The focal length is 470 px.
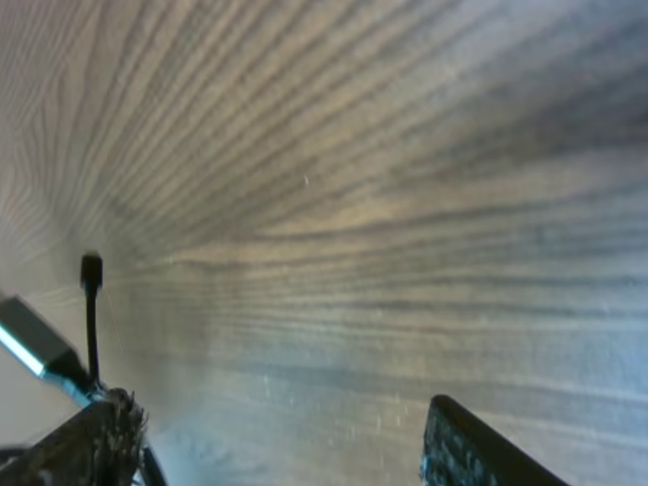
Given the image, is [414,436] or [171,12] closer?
[171,12]

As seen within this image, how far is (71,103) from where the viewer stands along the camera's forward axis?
261 mm

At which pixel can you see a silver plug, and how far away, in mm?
(12,331), 194 mm

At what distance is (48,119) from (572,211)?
0.307m

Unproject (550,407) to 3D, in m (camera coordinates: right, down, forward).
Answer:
(0.070, 0.051, 0.150)

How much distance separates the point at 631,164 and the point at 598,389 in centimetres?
6.7

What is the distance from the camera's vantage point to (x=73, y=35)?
0.227 metres

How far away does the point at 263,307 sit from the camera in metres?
0.229

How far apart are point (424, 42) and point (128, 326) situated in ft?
1.121

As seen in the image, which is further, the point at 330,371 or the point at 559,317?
the point at 330,371

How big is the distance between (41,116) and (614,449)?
0.348 meters

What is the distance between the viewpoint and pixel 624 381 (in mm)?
131

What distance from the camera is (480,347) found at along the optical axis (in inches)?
6.14

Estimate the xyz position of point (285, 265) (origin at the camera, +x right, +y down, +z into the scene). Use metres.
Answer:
(-0.017, 0.010, 0.202)

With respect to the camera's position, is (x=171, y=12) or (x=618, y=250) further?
(x=171, y=12)

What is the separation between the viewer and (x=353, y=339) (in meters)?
0.195

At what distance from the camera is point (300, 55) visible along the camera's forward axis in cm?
14.7

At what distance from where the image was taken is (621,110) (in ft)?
0.339
